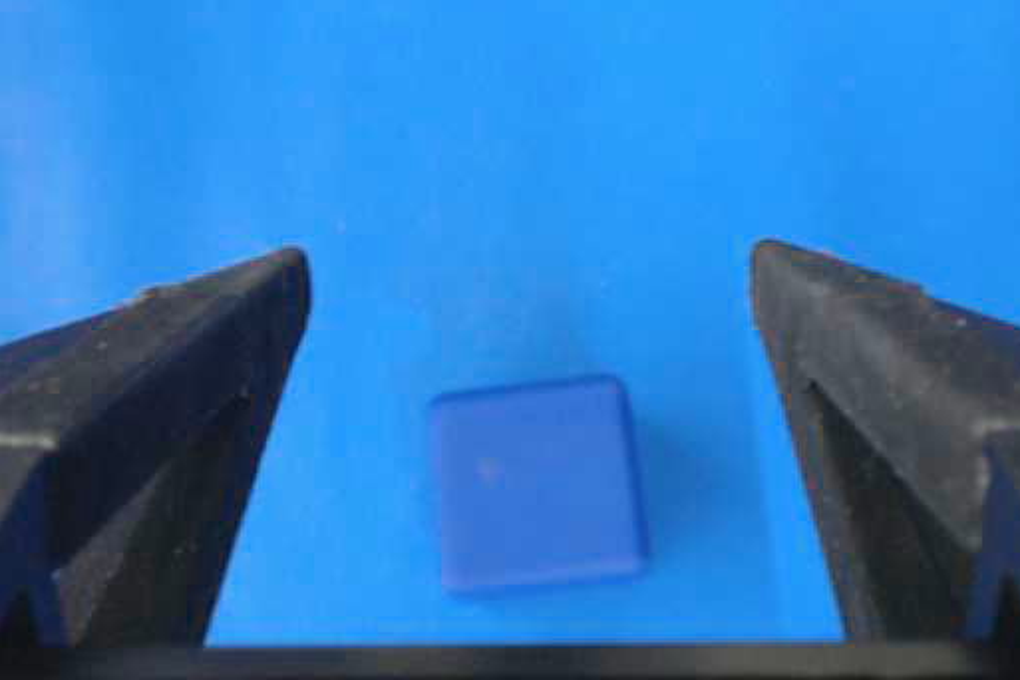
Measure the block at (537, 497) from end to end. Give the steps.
Physical size ≈ 3.9 cm
Endpoints: (525, 384), (547, 583)
Size in pixels = √((547 - 525)² + (583 - 384)²) = 200 px
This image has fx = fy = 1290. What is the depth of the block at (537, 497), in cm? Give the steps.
Distance from the camera = focal length × physical size / size in pixels = 1290 × 3.9 / 200 = 25.2 cm
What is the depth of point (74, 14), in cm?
32.7
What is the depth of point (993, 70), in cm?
31.9
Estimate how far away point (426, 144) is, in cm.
31.7
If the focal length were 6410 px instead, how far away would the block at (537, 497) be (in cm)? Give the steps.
Distance from the camera = focal length × physical size / size in pixels = 6410 × 3.9 / 200 = 125.0 cm
